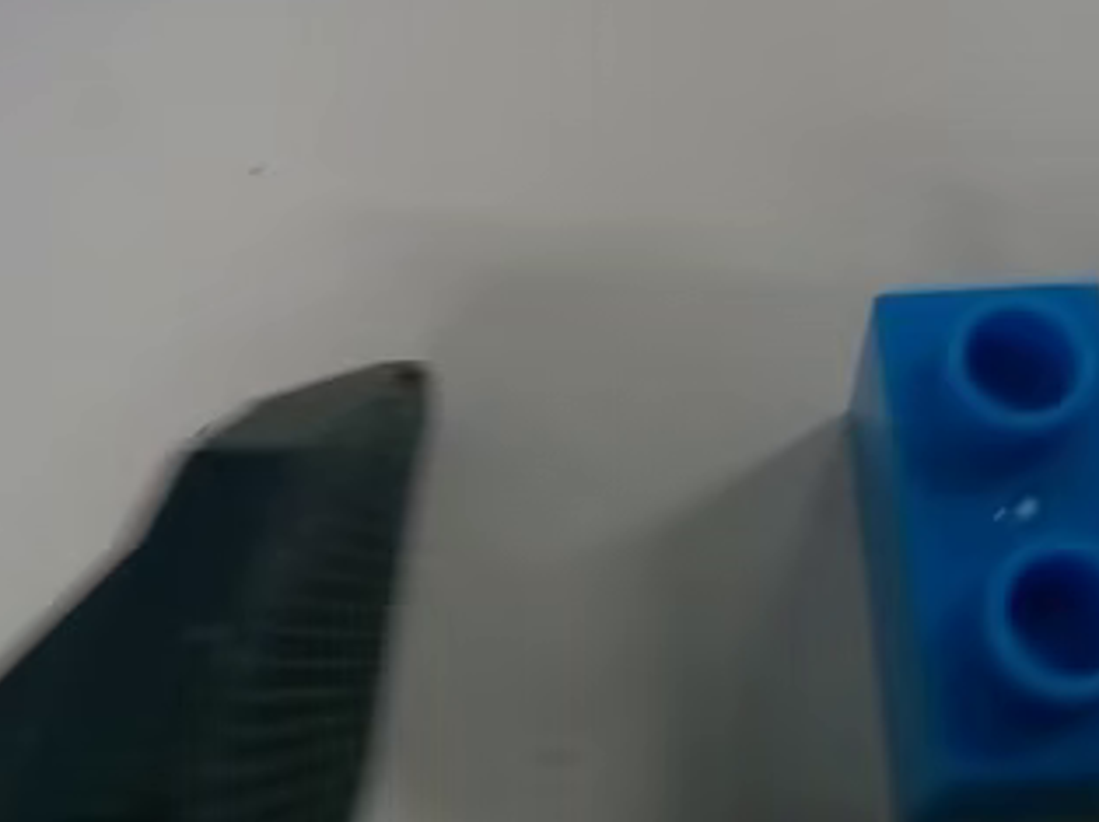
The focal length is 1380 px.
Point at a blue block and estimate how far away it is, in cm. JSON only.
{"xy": [1041, 676], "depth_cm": 8.1}
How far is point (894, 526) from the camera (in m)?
0.09
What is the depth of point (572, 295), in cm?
11.8
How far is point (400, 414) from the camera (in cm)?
10.1
